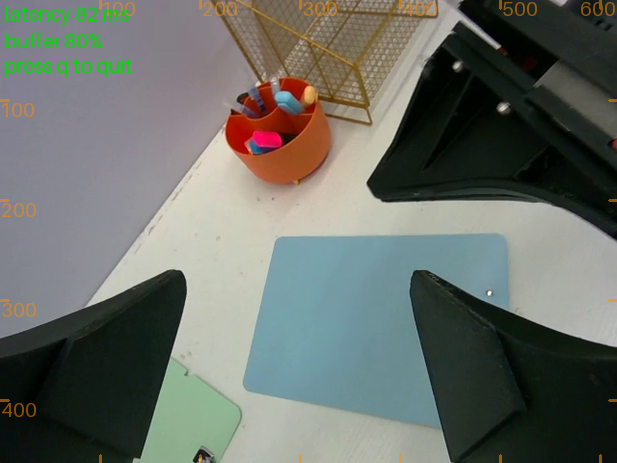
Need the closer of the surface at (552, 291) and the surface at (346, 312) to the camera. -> the surface at (552, 291)
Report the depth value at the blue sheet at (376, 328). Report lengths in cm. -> 45.3 centimetres
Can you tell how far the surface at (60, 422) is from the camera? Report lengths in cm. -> 7.6 centimetres
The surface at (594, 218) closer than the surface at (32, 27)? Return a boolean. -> true
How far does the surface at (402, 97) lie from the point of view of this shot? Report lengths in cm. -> 60.2 centimetres
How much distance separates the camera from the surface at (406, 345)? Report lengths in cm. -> 43.3 centimetres
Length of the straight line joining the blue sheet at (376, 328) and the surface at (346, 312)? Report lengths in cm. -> 4.4 centimetres
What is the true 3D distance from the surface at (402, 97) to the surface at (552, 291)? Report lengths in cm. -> 36.3 centimetres
